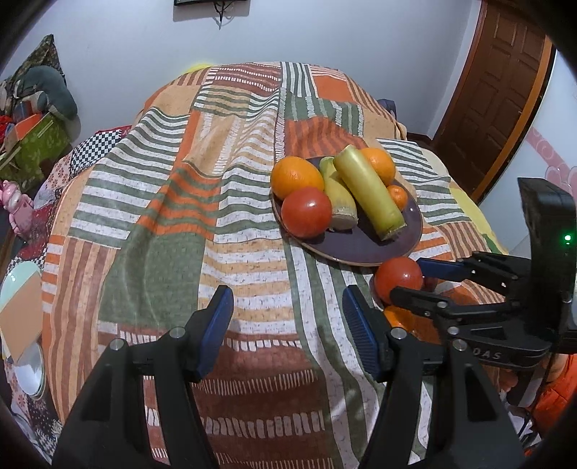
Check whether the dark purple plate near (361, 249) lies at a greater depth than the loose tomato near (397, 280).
Yes.

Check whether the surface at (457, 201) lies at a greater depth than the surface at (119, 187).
Yes.

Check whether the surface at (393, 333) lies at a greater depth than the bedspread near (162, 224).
No.

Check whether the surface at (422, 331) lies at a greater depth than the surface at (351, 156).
No.

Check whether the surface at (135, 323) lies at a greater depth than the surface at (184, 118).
No.

